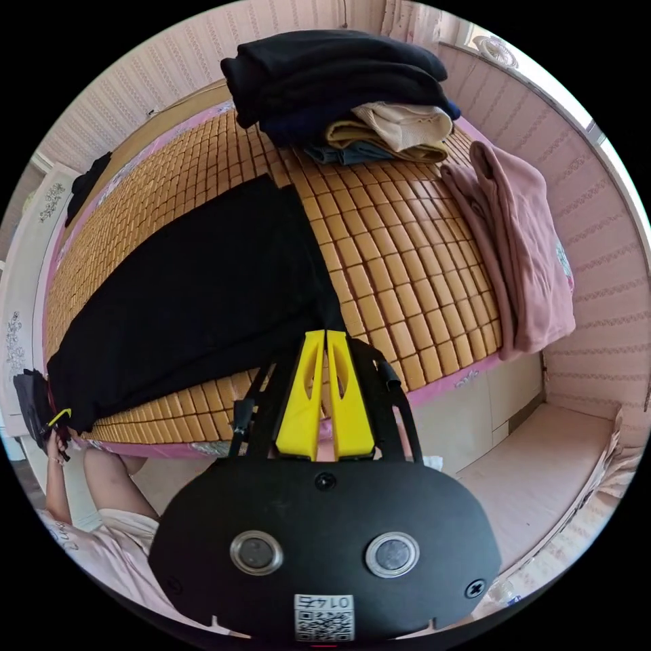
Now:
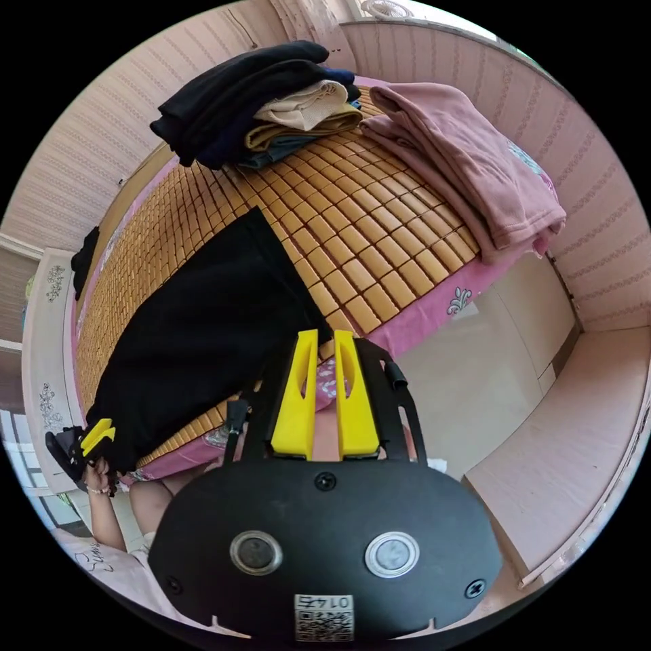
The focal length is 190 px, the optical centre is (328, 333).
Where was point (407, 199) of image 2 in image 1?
[464, 274]
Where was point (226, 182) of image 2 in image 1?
[277, 161]
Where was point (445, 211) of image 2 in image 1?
[489, 299]
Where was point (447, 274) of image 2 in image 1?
[472, 361]
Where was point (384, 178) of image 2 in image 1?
[450, 242]
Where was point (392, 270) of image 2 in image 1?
[432, 345]
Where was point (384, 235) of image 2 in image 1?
[435, 307]
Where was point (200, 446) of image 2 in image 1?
[181, 448]
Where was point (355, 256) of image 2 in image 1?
[404, 319]
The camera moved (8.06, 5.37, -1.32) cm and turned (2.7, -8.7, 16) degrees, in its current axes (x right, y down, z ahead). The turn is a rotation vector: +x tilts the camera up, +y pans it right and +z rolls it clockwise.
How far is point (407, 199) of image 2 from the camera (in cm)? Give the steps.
Match in image 1: (464, 274)
Lens distortion: too large to triangulate
Estimated depth ≈ 19.9 cm
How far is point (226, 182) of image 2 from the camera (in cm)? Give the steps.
Match in image 1: (277, 161)
Lens distortion: too large to triangulate
Estimated depth ≈ 27.9 cm
